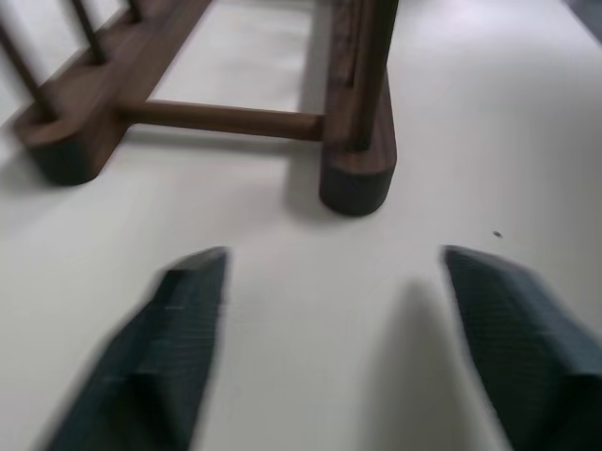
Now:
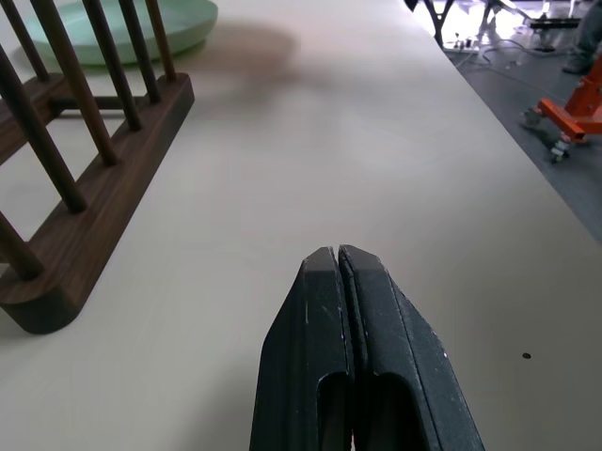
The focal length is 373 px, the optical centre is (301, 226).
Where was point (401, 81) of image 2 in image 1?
out of view
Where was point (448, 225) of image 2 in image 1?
[521, 125]
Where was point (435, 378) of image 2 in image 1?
on the gripper
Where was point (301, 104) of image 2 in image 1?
out of view
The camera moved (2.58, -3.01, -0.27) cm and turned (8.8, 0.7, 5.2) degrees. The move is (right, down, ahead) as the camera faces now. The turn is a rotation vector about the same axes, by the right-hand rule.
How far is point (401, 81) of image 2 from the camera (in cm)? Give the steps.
Match in image 1: out of view, so can't triangulate
Depth by eye: about 32.1 cm
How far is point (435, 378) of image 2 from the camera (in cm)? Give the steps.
Match in image 1: it moves with the camera, so can't triangulate
Depth by eye: about 6.1 cm
